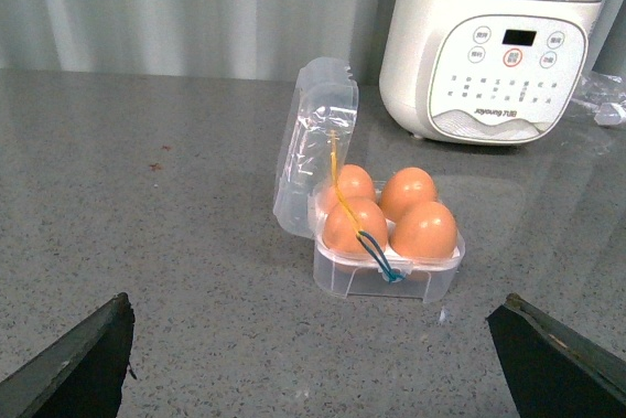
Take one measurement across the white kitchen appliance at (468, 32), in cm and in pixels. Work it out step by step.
Actual size ≈ 20.4 cm
Edges: (392, 16), (584, 56)
Size in pixels = √((584 − 392)² + (56 − 16)²) = 196 px
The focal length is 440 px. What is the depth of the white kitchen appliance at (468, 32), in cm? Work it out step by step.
Depth = focal length × actual size / size in pixels = 440 × 20.4 / 196 = 45.8 cm
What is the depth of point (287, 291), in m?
0.298
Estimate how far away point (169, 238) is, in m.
0.345
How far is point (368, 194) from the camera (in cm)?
31.6
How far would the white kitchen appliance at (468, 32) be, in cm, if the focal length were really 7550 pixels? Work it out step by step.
Depth = focal length × actual size / size in pixels = 7550 × 20.4 / 196 = 785.8 cm
